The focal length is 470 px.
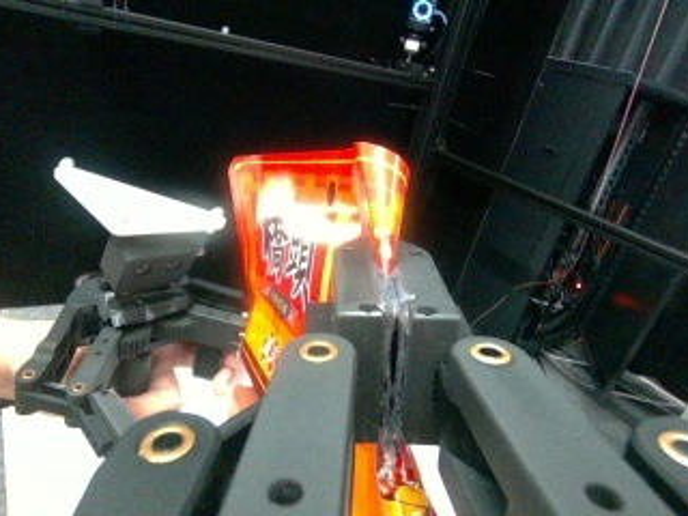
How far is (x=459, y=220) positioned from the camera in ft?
5.485

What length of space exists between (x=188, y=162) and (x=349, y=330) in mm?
1303

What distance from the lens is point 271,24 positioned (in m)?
1.236

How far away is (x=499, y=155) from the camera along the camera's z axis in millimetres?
1489

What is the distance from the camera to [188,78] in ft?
3.858

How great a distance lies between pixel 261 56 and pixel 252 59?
0.087 m

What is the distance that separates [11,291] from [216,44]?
83.9 cm

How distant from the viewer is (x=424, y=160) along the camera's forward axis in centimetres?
160.7

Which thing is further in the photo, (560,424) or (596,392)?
(596,392)

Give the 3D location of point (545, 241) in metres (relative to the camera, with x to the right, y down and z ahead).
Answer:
(0.686, -0.056, 1.616)

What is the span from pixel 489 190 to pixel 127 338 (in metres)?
1.469

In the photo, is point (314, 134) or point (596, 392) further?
point (596, 392)

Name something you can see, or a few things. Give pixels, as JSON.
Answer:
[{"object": "bag", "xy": [306, 239]}]

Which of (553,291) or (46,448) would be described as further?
(553,291)

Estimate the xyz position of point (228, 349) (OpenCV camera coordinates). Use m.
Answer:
(-0.067, 0.053, 0.270)

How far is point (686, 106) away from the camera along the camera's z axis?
1.648 m

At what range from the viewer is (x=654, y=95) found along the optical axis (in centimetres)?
158.4

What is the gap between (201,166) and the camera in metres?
1.304
